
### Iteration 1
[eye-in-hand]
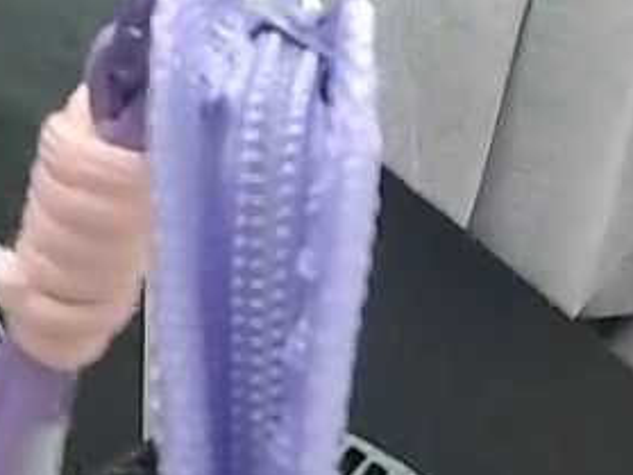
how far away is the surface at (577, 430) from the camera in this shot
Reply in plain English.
I'd say 47.2 centimeters.

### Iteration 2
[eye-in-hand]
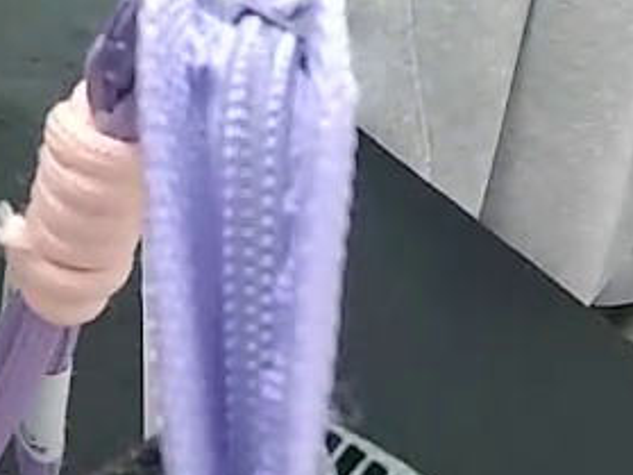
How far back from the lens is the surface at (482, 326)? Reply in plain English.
Approximately 49.2 centimeters.
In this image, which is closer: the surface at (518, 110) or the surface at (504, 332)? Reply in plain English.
Looks like the surface at (504, 332).
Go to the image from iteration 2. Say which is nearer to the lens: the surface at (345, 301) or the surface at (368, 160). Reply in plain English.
The surface at (345, 301) is in front.
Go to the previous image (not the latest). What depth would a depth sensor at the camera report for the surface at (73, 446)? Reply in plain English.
Approximately 35.7 centimeters.
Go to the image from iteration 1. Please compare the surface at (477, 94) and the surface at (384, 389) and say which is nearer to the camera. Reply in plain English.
The surface at (384, 389) is the nearer one.
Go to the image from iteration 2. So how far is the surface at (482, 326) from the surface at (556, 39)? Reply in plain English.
The distance is about 16.6 centimeters.
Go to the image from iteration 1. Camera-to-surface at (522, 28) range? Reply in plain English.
Somewhere near 55.0 centimeters.
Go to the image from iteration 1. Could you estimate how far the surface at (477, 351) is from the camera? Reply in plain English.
It's about 48.6 centimeters away.
